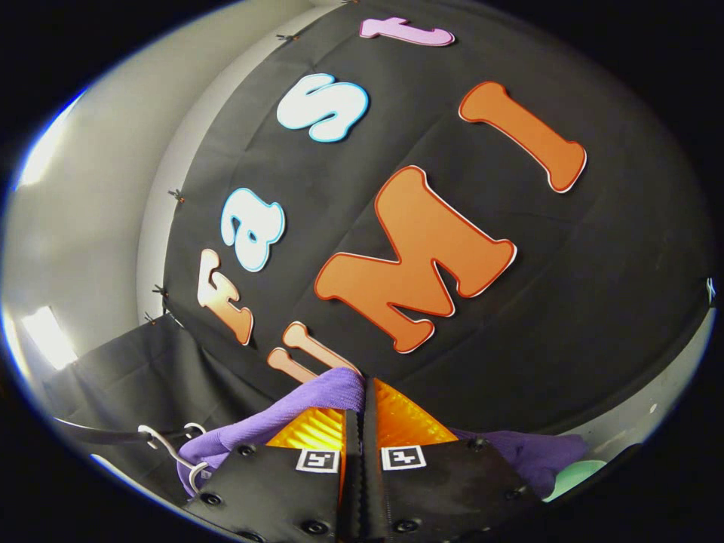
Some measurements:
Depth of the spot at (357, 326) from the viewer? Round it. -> Approx. 59 centimeters
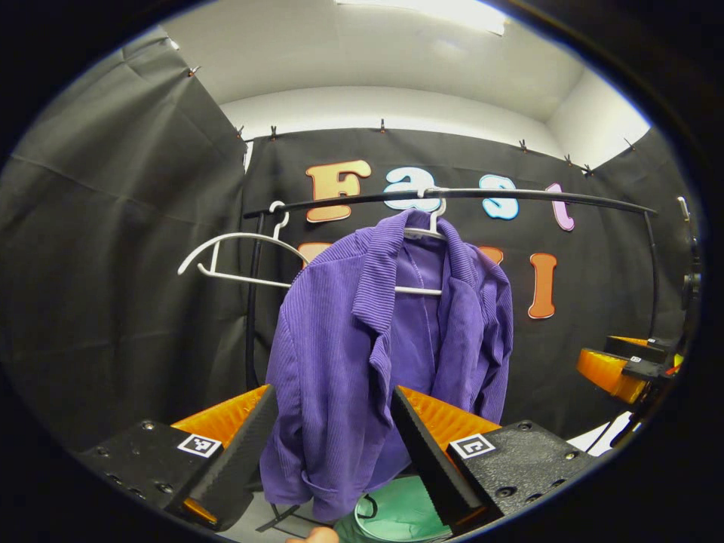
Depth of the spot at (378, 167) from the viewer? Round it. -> Approx. 95 centimeters
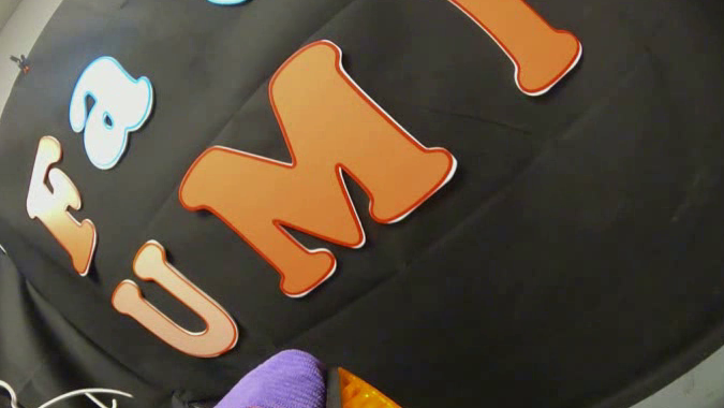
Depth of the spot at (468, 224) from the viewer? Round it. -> Approx. 55 centimeters
